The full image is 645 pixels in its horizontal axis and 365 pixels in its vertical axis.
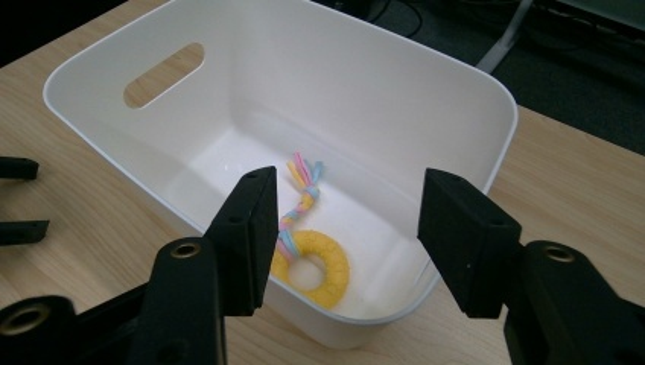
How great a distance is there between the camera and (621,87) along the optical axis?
132.4 centimetres

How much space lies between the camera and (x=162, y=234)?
1.003ft

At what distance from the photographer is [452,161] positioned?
10.22 inches

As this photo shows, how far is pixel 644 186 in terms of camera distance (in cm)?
33.7

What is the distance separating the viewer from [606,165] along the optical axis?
0.352m

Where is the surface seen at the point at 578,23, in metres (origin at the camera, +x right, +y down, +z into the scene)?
(1.217, -0.753, 1.556)

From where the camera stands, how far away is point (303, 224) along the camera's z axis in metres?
0.308

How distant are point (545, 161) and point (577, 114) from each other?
1.172 m

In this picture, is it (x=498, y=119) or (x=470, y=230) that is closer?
(x=470, y=230)

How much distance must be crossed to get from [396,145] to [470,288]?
0.228 m

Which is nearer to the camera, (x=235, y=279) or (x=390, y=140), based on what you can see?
(x=235, y=279)

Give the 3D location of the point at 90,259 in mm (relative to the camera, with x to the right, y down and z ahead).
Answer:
(-206, 69, 293)

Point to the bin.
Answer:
(470, 98)

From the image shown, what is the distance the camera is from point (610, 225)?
0.313 m

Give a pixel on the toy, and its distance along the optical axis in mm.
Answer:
(312, 263), 290 mm

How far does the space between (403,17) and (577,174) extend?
4.748 ft

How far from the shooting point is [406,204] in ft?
1.029

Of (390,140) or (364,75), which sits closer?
(364,75)

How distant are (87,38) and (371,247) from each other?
1.608ft
